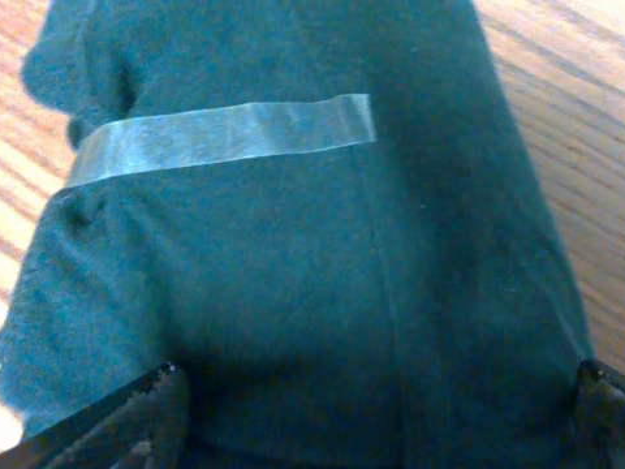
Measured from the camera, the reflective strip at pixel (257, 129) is 120 mm away.
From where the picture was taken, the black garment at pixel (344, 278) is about 110 mm away.
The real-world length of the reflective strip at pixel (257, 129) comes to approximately 86 mm.
